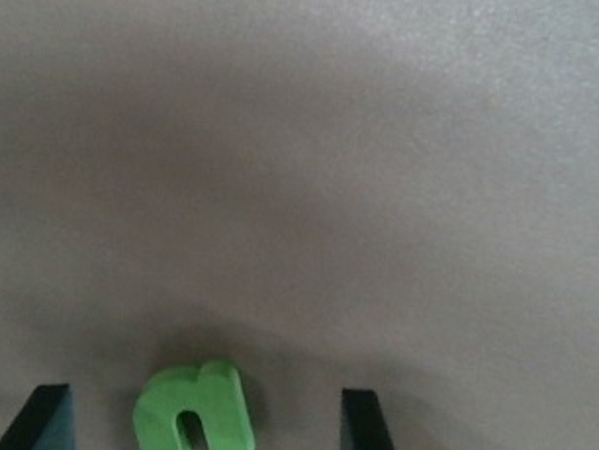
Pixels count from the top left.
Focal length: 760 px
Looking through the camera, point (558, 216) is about 16.1 cm away.
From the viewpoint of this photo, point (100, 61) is 15.4 cm away.
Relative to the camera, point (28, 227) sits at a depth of 16.2 cm.
